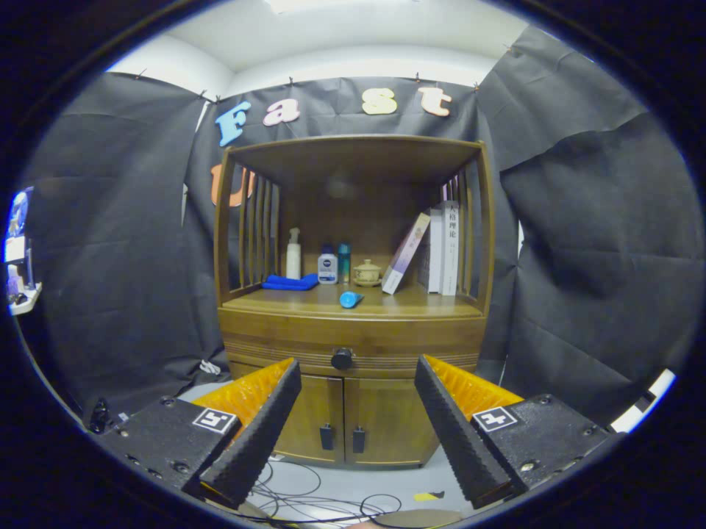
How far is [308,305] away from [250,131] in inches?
48.46

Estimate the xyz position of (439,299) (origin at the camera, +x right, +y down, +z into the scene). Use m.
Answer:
(0.200, 0.093, 0.520)

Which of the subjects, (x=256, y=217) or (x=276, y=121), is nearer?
(x=256, y=217)

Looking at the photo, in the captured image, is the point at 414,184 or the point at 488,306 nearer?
the point at 488,306

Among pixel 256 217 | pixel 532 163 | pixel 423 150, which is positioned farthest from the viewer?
pixel 532 163

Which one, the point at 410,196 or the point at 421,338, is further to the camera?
the point at 410,196

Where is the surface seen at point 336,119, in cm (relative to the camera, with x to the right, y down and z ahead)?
(-9.5, -89.1, 103.3)

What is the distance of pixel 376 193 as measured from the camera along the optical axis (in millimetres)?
736

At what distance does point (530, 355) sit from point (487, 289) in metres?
0.726

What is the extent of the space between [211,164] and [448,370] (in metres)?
1.445

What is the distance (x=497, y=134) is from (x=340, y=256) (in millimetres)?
1065

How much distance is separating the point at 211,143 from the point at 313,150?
1.095 m

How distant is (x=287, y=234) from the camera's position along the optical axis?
76.3 centimetres

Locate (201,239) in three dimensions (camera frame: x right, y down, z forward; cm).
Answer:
(-81.2, -15.8, 107.0)

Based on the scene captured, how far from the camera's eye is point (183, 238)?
3.430 feet

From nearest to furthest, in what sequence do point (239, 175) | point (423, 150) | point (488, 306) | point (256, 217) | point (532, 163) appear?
point (488, 306) < point (423, 150) < point (256, 217) < point (532, 163) < point (239, 175)

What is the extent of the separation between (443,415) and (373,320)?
32.4 centimetres

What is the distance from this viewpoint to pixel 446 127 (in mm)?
956

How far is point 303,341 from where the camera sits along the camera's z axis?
1.370ft

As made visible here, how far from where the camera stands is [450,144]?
1.297 feet

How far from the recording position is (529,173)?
2.401 feet

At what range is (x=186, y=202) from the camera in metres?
1.034

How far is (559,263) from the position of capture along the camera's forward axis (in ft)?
2.166
